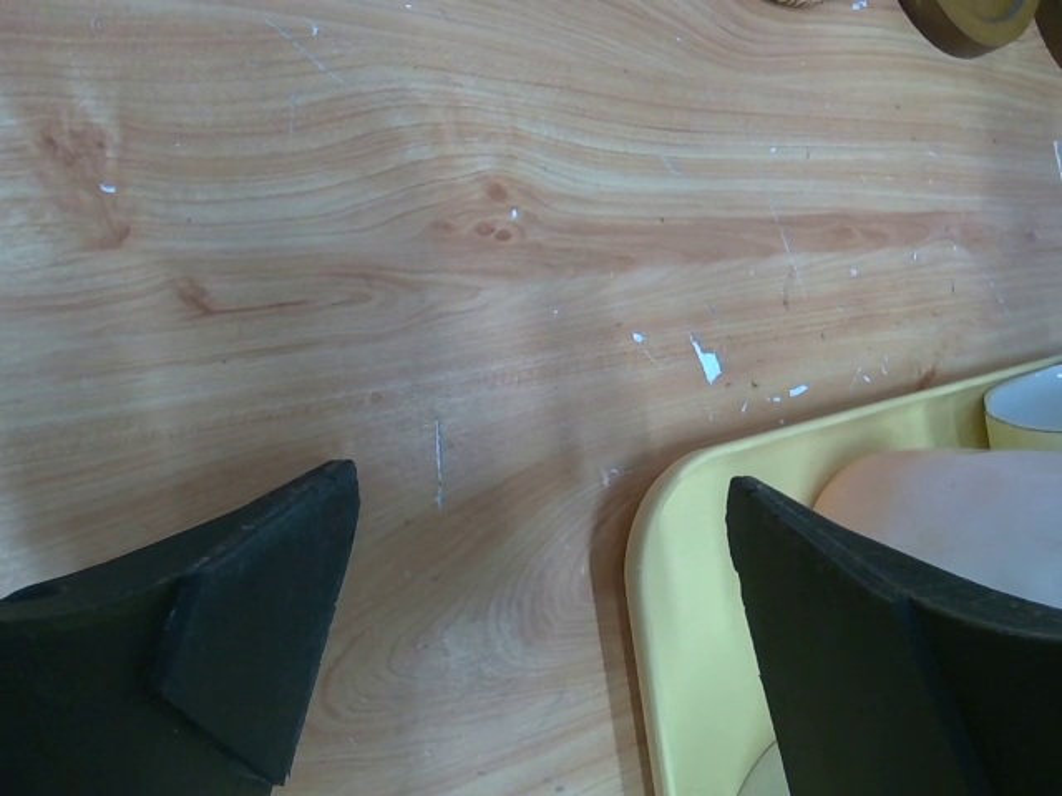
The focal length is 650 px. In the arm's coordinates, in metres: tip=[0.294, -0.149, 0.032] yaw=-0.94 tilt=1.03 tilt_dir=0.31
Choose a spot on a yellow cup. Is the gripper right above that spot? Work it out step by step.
Yellow cup: at (1023, 407)
Where the gripper would land: (496, 480)
Offset right in the picture ≈ 0.226 m
Offset up in the picture ≈ 0.030 m
Picture right, in the arm's axes = (cos(yaw), sin(yaw)) = (cos(-0.94), sin(-0.94)) = (0.590, -0.808)
Picture up, in the arm's axes = (-sin(yaw), cos(yaw)) = (0.808, 0.590)
Move = offset right · picture right + offset up · picture up = 0.226 · (0.590, -0.808) + 0.030 · (0.808, 0.590) = (0.158, -0.165) m
Target = tip + move = (0.294, -0.149) + (0.158, -0.165) = (0.452, -0.314) m
Length of the move = √(0.158² + (-0.165)²) = 0.228 m
Lined up (within 0.02 m)? 0.228 ≥ 0.02, so no
